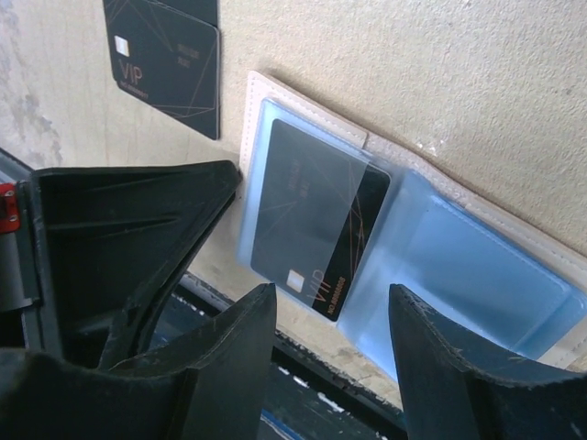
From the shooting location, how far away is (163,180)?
18.5 centimetres

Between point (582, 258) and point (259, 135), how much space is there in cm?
13.0

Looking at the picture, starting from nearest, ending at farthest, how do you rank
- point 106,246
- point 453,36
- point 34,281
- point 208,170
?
point 453,36, point 34,281, point 106,246, point 208,170

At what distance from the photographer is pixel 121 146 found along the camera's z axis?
278 millimetres

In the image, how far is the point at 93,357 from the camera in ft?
0.517

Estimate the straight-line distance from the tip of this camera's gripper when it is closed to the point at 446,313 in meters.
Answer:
0.047

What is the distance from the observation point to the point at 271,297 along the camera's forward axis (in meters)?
0.132

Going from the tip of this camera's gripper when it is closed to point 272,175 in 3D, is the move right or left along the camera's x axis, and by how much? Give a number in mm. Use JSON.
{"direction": "left", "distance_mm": 23}

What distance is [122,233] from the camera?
174 mm

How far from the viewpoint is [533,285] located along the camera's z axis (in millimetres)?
125

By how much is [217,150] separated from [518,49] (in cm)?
14.8

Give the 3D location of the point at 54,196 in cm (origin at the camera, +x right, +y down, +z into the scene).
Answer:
(-9.4, -0.9, 16.7)

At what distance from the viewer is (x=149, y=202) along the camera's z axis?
0.181 m

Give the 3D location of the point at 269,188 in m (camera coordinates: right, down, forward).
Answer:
(-0.010, -0.014, 0.182)

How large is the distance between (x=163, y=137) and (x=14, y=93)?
0.206 metres

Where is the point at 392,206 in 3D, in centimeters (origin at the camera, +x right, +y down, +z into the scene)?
(3.7, -0.5, 14.8)

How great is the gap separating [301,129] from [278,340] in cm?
14.8

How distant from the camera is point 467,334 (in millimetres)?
89

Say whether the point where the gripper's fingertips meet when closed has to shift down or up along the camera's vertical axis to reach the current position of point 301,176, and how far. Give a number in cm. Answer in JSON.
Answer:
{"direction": "up", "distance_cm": 4.6}

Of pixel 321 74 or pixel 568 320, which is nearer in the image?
pixel 568 320

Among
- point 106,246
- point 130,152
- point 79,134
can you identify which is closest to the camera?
point 106,246

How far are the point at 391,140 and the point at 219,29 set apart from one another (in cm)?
9.2

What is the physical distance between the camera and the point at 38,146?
37.4 centimetres

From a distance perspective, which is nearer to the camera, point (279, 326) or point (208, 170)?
point (208, 170)

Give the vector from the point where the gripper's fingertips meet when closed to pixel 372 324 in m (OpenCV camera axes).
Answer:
(0.022, 0.019, 0.029)

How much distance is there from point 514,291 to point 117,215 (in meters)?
0.159

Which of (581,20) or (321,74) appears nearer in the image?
(581,20)
